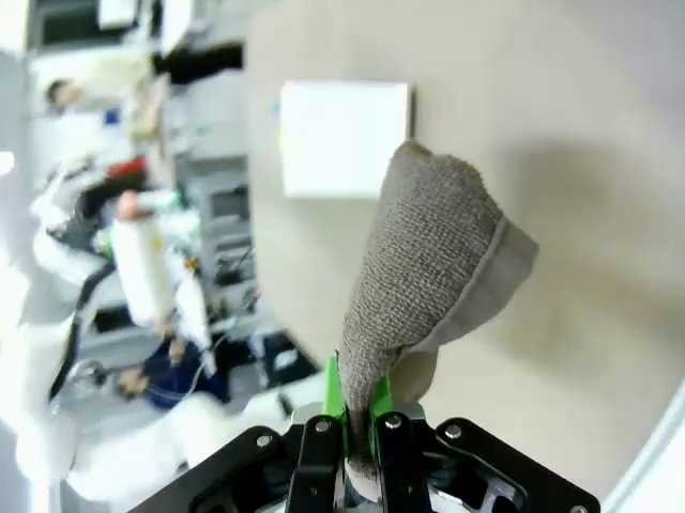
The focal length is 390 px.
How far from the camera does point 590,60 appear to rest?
0.603 ft

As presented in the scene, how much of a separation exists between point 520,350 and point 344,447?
0.27 metres

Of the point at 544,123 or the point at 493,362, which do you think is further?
the point at 493,362

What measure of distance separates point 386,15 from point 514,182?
9.36 inches

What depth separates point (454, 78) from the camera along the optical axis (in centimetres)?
30.7

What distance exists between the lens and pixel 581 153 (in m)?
0.22

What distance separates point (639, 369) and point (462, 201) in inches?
8.35

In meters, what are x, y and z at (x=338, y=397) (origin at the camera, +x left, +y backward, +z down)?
(-0.002, -0.125, 0.043)

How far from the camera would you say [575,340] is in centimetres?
25.7

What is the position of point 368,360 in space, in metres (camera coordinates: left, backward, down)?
(-0.011, -0.118, 0.029)

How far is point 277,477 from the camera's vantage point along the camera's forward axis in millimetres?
97

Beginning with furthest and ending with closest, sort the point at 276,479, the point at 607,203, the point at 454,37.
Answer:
the point at 454,37 > the point at 607,203 > the point at 276,479

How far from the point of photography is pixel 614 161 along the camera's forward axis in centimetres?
19.4

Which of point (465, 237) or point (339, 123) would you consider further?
point (339, 123)

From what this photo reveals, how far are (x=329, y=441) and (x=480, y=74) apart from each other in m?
0.30

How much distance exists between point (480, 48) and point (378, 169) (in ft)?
0.49

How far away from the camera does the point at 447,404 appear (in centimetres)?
45.1

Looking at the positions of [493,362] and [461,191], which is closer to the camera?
[461,191]

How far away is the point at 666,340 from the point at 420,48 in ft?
1.08

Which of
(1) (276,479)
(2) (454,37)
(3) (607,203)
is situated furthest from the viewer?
(2) (454,37)

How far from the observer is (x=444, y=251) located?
4.48 inches

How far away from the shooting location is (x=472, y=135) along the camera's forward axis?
30.9 centimetres

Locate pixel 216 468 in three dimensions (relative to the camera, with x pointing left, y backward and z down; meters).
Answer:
(0.029, -0.086, 0.050)
